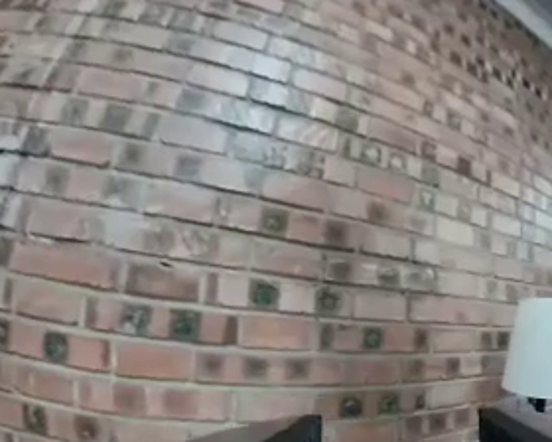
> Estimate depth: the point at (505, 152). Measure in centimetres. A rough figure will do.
67 cm
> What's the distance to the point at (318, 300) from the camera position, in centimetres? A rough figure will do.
49 cm
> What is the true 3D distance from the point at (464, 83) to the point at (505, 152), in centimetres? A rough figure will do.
23 cm
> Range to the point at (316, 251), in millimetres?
515 mm
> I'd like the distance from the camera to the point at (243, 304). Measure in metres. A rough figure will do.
0.48 m
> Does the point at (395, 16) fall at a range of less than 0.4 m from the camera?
No
